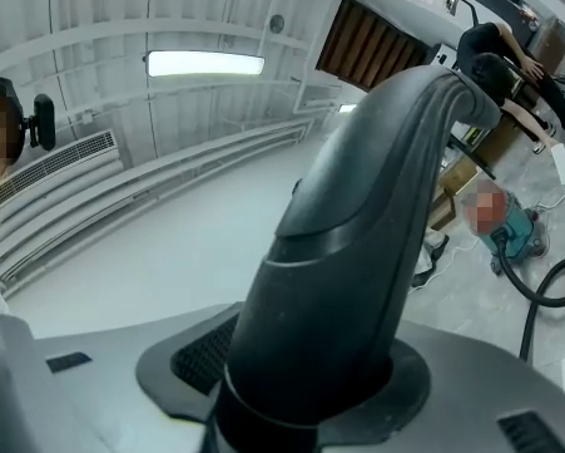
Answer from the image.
Prompt: I'd like the distance from the camera to the point at x=196, y=151.
Response: 1.79 meters.

Prompt: I'd like the distance from the camera to the point at x=256, y=136.
Response: 2.51 meters.

Prompt: I'd like the distance from the camera to the point at x=271, y=181.
Response: 2.58 meters.

Prompt: I'd like the distance from the camera to the point at x=298, y=176.
Response: 2.82 meters.

Prompt: I'd like the distance from the camera to the point at x=341, y=78.
Response: 2.71 meters.

Prompt: I'd like the distance from the camera to the point at x=263, y=88.
Response: 2.24 meters.

Prompt: What is the depth value of the point at x=159, y=309?
Response: 1.34 meters.

